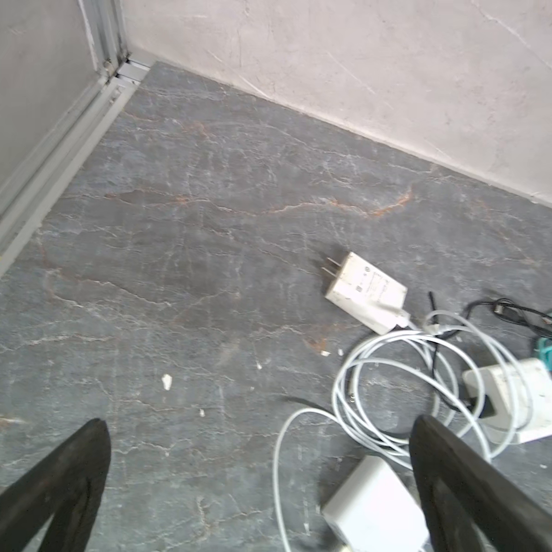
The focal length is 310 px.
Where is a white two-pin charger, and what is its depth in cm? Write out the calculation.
Position in the image: (364, 292)
Opposite edges: (335, 272), (409, 321)
Apparent span = √((409 - 335)² + (321 - 272)²) = 89 px
Physical span ≈ 7.7 cm
Distance = focal length · physical span / apparent span = 310 · 7.7 / 89 = 26.8 cm
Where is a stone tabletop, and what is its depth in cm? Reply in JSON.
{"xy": [202, 229], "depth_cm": 29.4}
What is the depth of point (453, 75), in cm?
34.6
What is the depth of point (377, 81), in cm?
37.2
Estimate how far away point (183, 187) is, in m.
0.31
